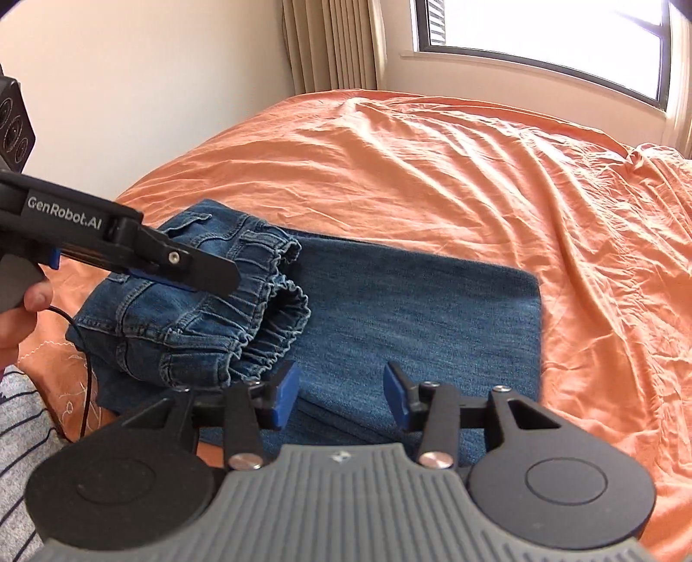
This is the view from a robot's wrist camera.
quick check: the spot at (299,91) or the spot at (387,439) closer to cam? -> The spot at (387,439) is nearer.
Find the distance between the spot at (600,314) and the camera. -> Close to 239 mm.
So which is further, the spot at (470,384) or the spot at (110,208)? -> The spot at (470,384), it's more distant.
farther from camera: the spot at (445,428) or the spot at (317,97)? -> The spot at (317,97).
